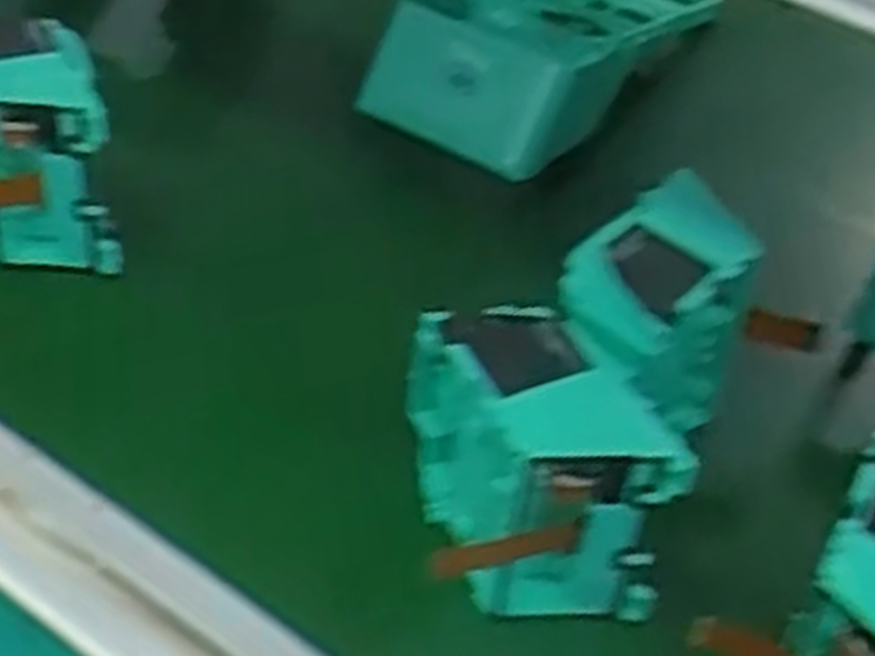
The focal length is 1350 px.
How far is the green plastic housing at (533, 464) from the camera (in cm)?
37.4
